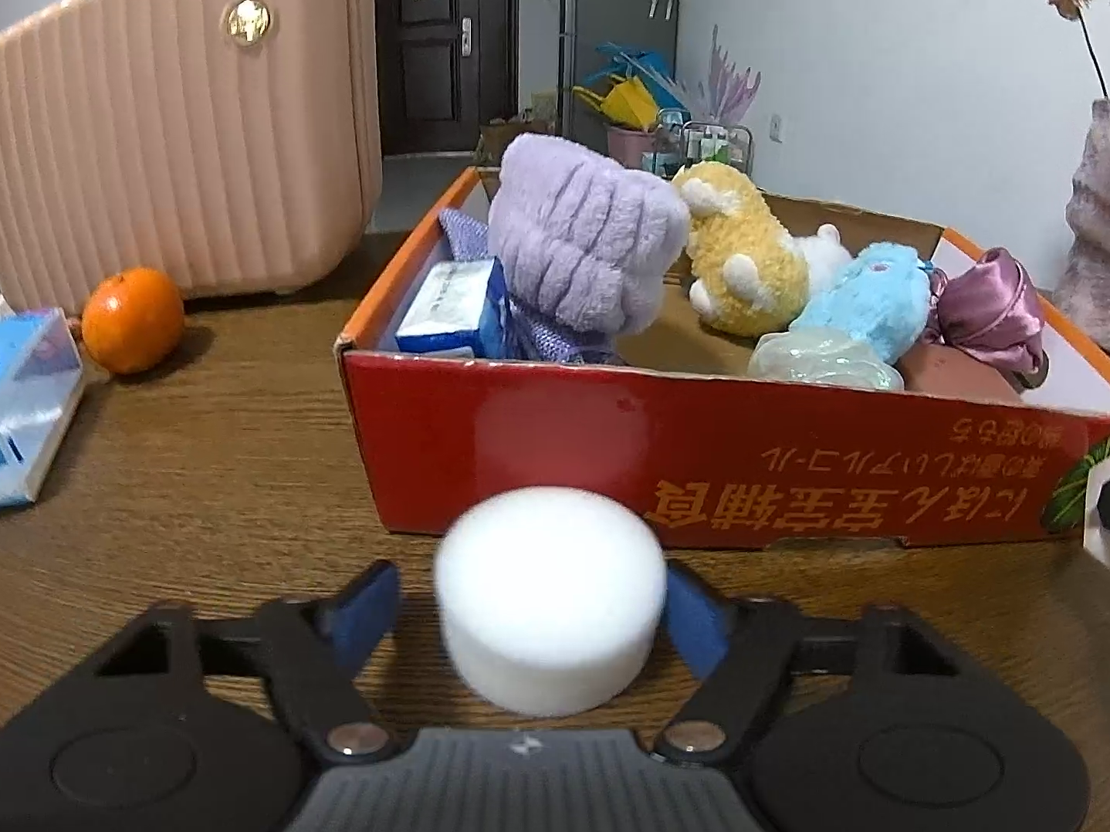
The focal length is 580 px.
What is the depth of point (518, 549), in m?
0.140
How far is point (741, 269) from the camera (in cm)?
26.0
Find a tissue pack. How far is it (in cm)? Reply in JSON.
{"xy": [461, 310], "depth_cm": 15.1}
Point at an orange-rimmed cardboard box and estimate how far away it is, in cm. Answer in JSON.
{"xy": [718, 457], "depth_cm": 15.5}
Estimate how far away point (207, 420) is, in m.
0.238
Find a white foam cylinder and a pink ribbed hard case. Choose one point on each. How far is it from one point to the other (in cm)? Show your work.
White foam cylinder: pixel (546, 579), depth ≈ 13.3 cm
Pink ribbed hard case: pixel (182, 119), depth ≈ 24.6 cm
Offset across the image ≈ 28.8 cm
Depth offset = 24.6 - 13.3 = 11.3 cm
Straight-line distance = √(offset across the image² + depth offset²) = √(28.8² + 11.3²) = 30.9 cm
